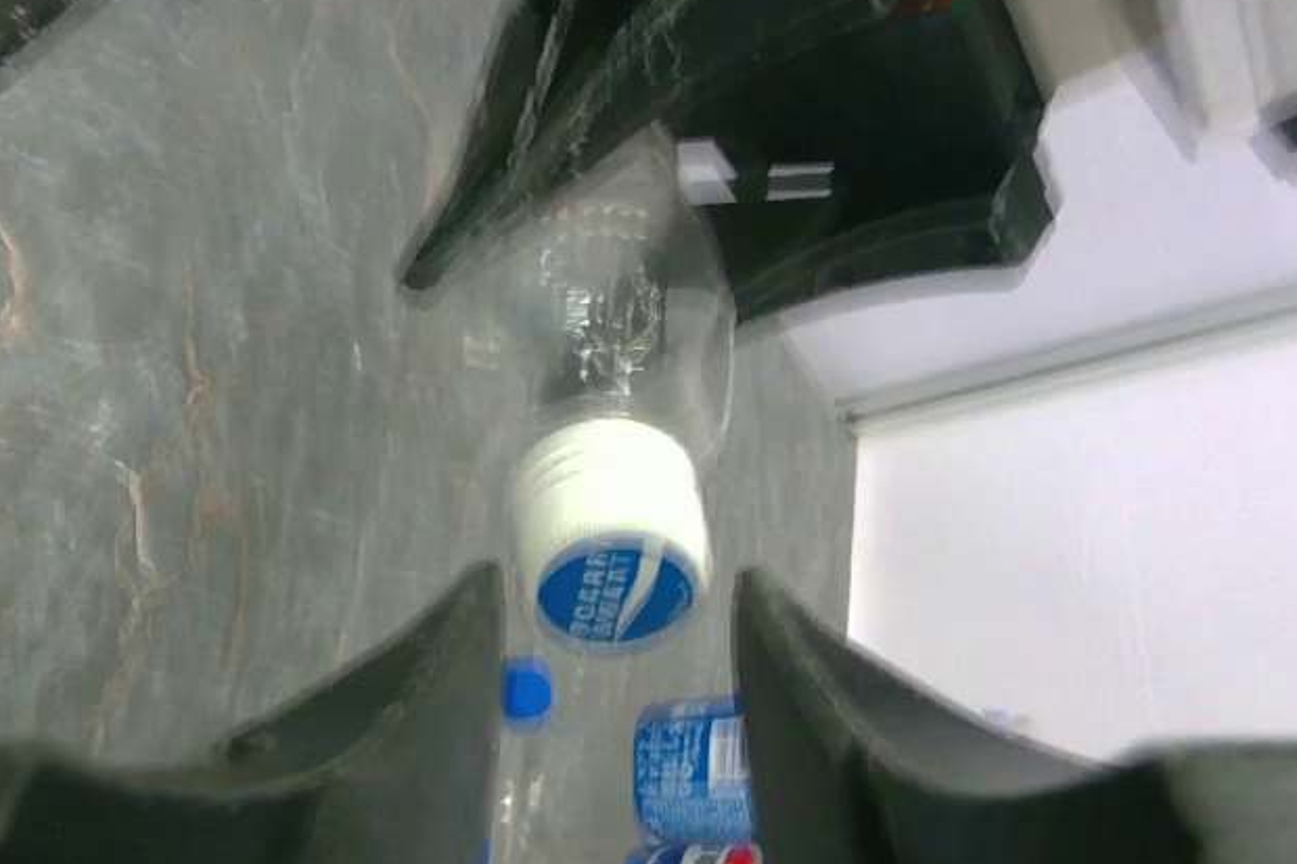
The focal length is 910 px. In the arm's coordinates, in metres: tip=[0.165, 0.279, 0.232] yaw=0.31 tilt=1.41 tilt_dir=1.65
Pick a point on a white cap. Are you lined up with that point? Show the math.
White cap: at (605, 496)
Where the gripper would land if lowered vertically: (17, 701)
Error right in the picture ≈ -0.019 m (measured in the arm's xy plane; from this camera angle, the point appears right of the landing spot)
Error up in the picture ≈ 0.005 m
Picture right, in the arm's axes = (cos(yaw), sin(yaw)) = (cos(0.31), sin(0.31)) = (0.952, 0.305)
Picture up, in the arm's axes = (-sin(yaw), cos(yaw)) = (-0.305, 0.952)
Move = error right × picture right + error up × picture up = -0.019 × (0.952, 0.305) + 0.005 × (-0.305, 0.952) = (-0.020, -0.001) m
New position = tip + move = (0.165, 0.279) + (-0.020, -0.001) = (0.145, 0.278) m
Distance to move = √((-0.020)² + (-0.001)²) = 0.02002 m
Lined up (within 0.02 m)? 0.02002 ≥ 0.02, so no
